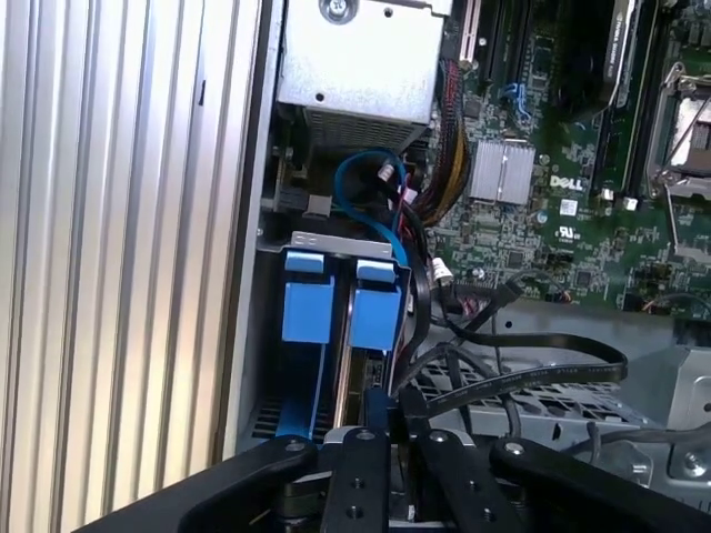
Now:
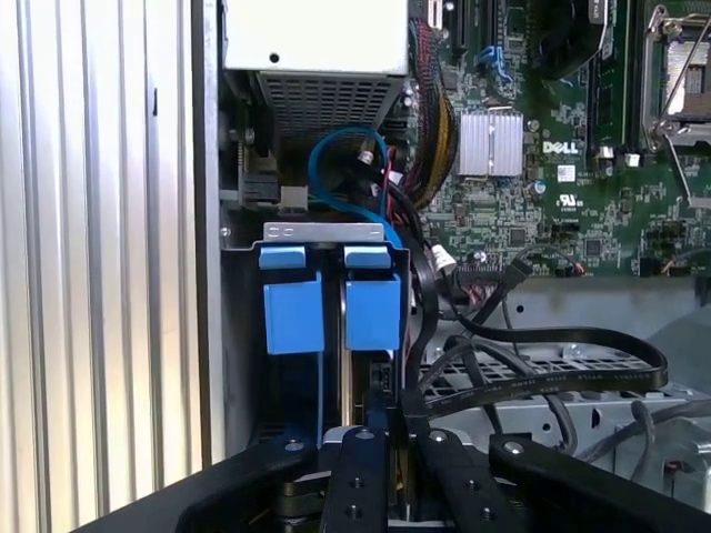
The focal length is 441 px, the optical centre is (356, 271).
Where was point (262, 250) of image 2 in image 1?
[289, 254]
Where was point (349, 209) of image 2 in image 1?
[365, 220]
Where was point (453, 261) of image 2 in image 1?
[450, 274]
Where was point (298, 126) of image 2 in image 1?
[330, 142]
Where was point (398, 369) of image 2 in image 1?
[388, 366]
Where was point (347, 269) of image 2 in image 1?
[357, 278]
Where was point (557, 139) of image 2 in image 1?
[564, 174]
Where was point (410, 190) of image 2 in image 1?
[422, 209]
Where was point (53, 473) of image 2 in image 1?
[73, 413]
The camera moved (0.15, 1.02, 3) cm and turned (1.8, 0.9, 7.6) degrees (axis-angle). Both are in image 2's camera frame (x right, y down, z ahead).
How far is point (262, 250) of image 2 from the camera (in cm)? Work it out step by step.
Match in image 1: (289, 254)
Lens distortion: small
Without the rotation = (289, 254) rotated by (-1.8, -0.9, -7.6) degrees = (281, 277)
Shift in y = 277 - 250 = 27 px
Pixels from centre = 277 - 271 = 6 px
Depth = (focal length · move down - pixels from centre · move ahead) / shift = (441 · 1.02 - 6 · 3) / 27 = (449.82 - 18) / 27 = 431.82 / 27 = 16.0 cm
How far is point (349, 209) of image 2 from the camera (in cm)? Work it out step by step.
Match in image 1: (365, 220)
Lens distortion: small
Without the rotation = (365, 220) rotated by (-1.8, -0.9, -7.6) degrees = (352, 234)
Shift in y = 234 - 209 = 25 px
Pixels from centre = 234 - 271 = -37 px
Depth = (focal length · move down - pixels from centre · move ahead) / shift = (441 · 1.02 - (-37) · 3) / 25 = (449.82 - (-111)) / 25 = 560.82 / 25 = 22.4 cm
